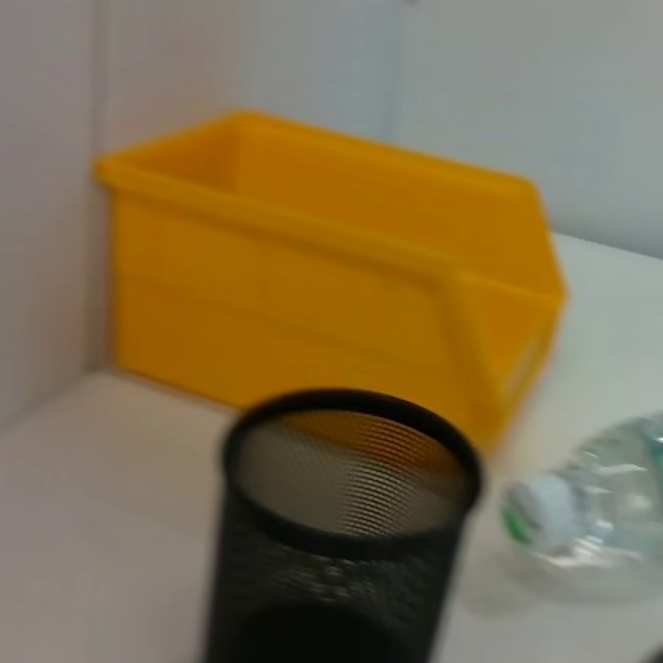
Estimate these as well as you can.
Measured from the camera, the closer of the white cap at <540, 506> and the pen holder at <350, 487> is the pen holder.
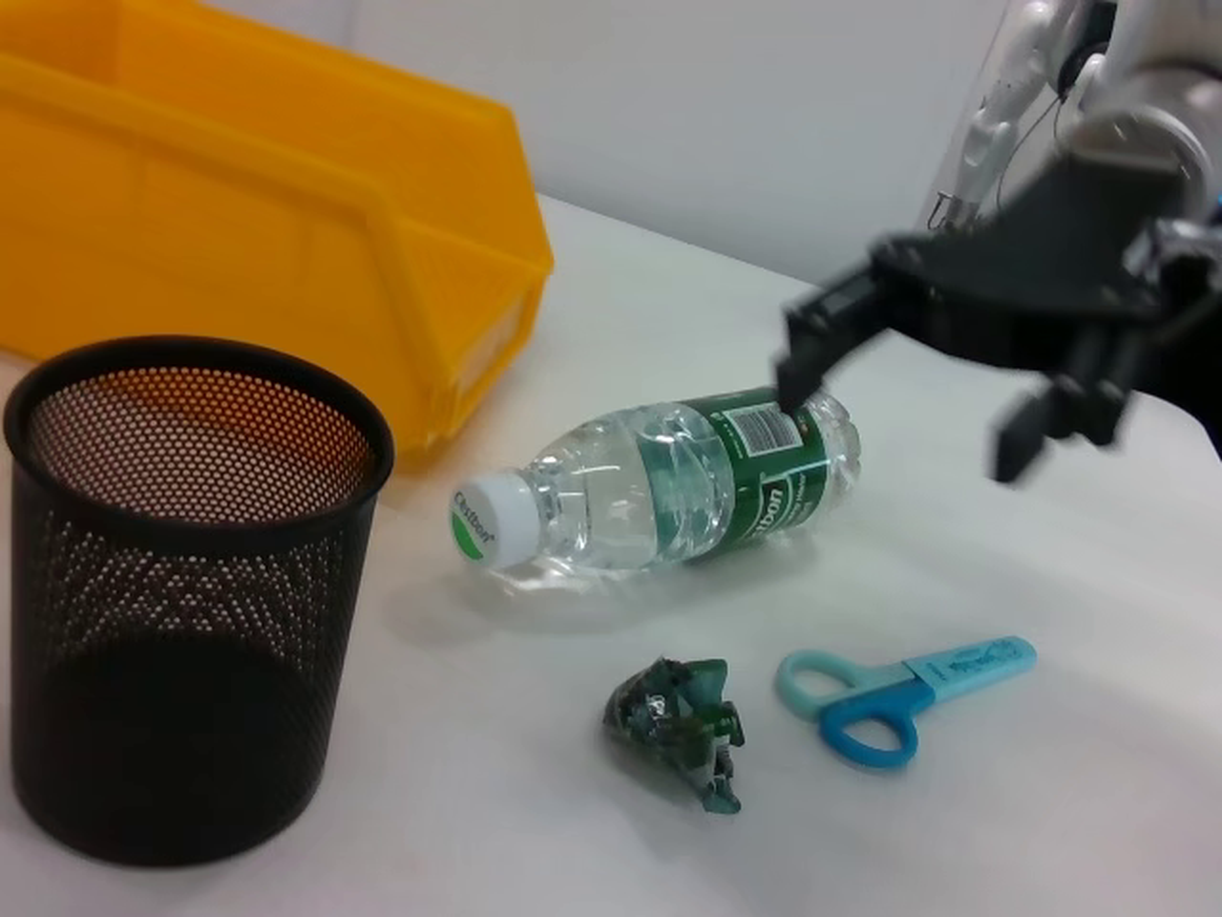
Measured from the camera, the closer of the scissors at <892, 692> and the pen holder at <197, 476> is the pen holder.
